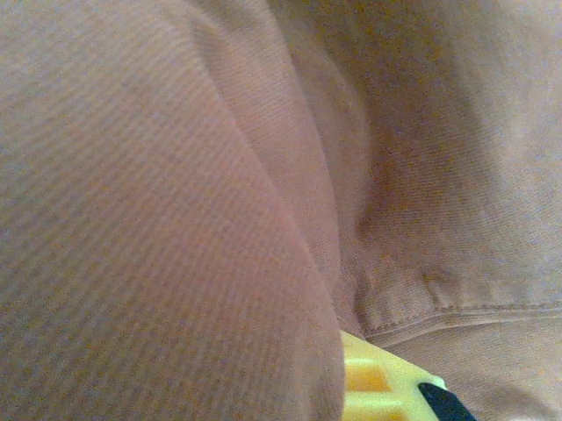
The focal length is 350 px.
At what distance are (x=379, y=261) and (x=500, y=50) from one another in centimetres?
7.9

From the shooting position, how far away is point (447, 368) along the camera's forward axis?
132 millimetres

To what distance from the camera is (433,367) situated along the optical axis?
13.3 cm

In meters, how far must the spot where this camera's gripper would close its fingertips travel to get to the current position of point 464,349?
0.08

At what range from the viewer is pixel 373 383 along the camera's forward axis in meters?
0.06

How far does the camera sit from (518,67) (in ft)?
0.34

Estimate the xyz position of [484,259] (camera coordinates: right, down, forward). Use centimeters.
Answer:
(7.2, 1.6, 12.1)

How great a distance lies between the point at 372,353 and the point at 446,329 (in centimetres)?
7.2

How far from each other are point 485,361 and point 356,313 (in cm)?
5.3

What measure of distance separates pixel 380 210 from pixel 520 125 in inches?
2.03

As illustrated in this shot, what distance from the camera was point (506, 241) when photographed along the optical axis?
117 mm

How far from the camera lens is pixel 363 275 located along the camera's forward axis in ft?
0.43

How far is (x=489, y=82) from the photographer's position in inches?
4.16

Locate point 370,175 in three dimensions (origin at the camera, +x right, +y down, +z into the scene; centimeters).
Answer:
(3.3, -1.4, 12.8)

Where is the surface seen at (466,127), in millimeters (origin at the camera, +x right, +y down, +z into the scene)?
(60, -28, 110)

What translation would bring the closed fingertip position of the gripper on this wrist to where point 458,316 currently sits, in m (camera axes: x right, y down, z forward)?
(0.065, 0.002, 0.034)

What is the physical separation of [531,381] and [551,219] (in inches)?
2.47

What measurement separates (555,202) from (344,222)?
70 mm

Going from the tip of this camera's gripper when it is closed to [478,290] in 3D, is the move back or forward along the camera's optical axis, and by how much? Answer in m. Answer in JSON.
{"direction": "forward", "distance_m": 0.032}

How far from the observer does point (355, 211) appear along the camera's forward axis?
130mm

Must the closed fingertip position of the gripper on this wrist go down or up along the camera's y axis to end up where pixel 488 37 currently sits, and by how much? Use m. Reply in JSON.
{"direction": "up", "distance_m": 0.089}

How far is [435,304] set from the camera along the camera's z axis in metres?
0.13
